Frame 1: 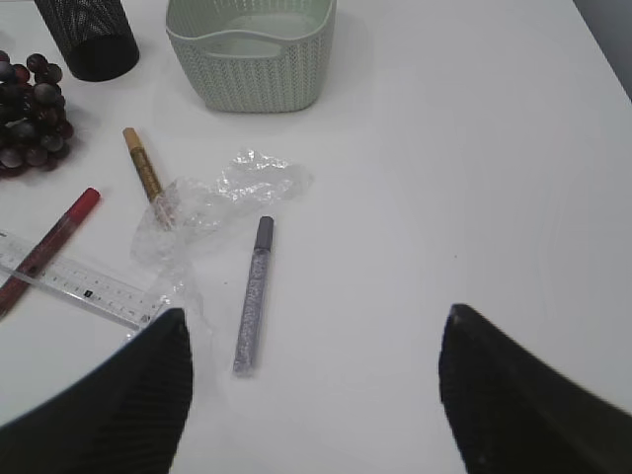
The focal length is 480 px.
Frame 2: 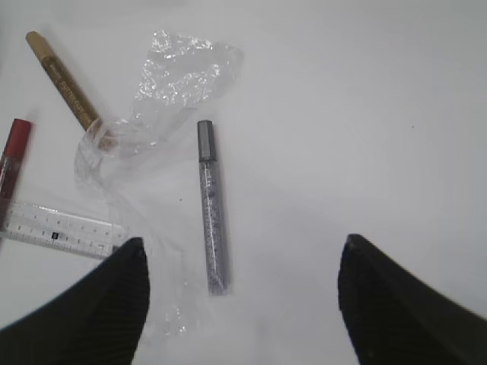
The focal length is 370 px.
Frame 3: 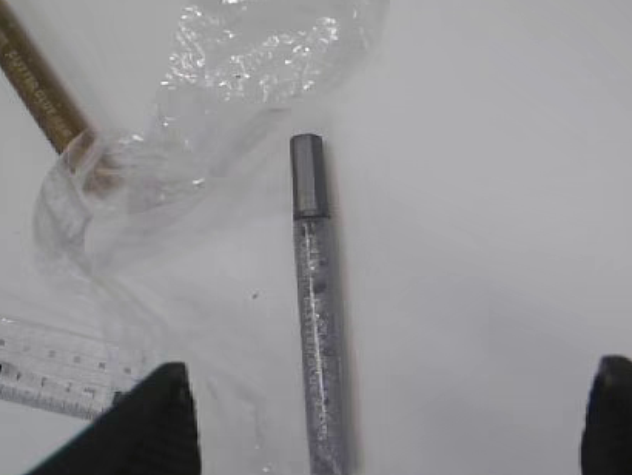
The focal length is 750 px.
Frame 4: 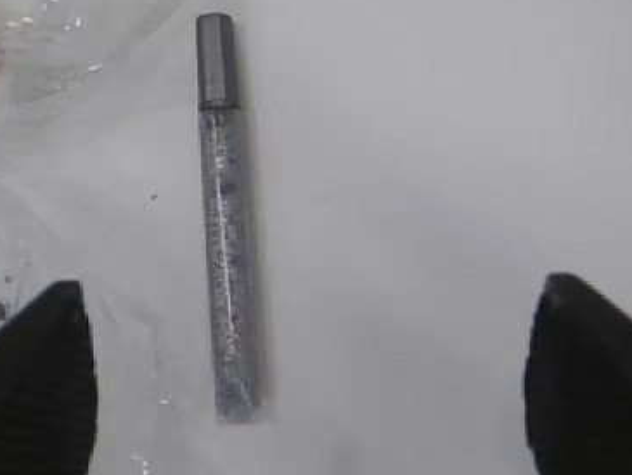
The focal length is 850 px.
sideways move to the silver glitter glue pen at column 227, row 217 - left by 0.9 inches
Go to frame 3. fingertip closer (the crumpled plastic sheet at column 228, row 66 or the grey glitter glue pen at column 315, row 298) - the grey glitter glue pen
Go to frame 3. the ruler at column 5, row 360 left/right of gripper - left
